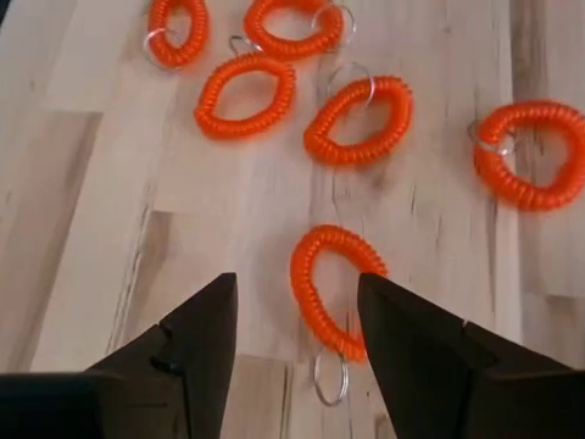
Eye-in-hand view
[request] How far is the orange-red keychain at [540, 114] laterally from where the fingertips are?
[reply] right by 11.8 cm
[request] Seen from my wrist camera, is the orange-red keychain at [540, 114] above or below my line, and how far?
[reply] up by 3.8 cm
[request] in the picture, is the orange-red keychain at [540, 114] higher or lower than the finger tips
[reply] higher
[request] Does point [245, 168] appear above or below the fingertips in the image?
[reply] above
